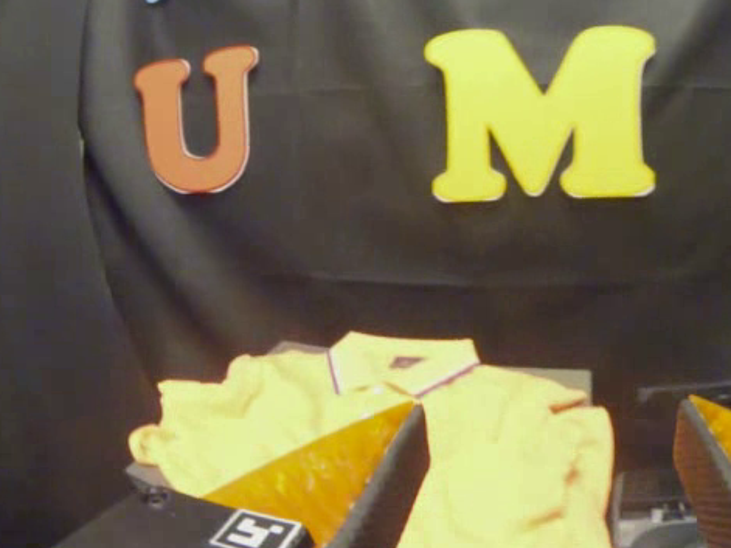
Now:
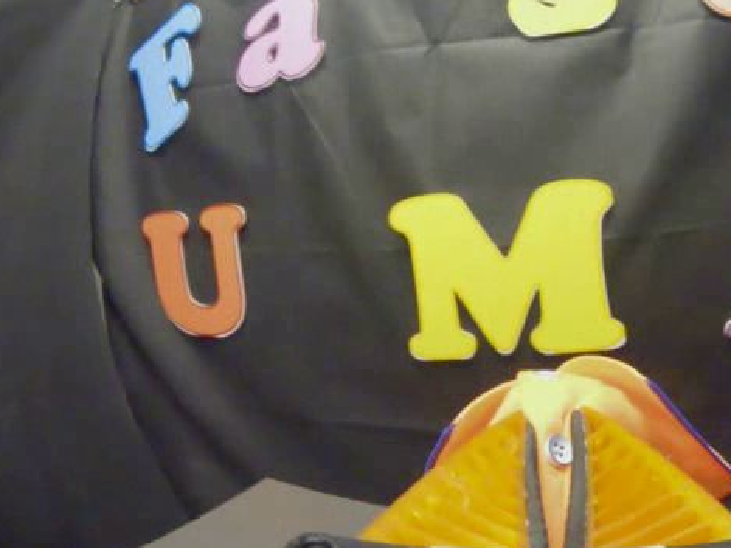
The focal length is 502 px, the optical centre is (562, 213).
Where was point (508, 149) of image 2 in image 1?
out of view
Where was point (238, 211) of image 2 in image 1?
[250, 53]
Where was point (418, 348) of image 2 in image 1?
[442, 189]
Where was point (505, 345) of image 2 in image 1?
[534, 186]
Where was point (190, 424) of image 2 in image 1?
[170, 298]
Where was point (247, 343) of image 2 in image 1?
[244, 196]
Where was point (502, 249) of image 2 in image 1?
[541, 86]
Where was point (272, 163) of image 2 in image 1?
[294, 4]
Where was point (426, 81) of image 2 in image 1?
out of view
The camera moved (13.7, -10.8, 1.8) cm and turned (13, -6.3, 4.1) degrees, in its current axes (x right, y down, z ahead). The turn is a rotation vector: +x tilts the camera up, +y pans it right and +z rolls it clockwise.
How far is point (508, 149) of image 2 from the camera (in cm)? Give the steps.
Match in image 1: out of view, so can't triangulate
Depth ≈ 79.9 cm
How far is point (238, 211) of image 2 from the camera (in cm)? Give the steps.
Match in image 1: (250, 53)
Lens distortion: too large to triangulate
Depth ≈ 83.2 cm
